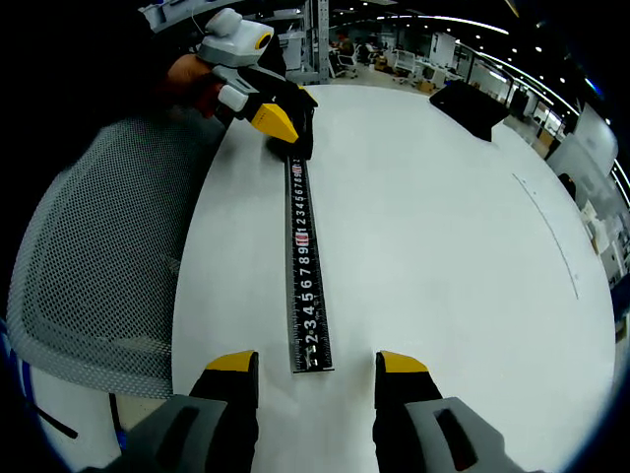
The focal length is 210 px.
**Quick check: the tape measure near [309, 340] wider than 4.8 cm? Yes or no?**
No.

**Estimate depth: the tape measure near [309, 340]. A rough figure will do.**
13 cm.

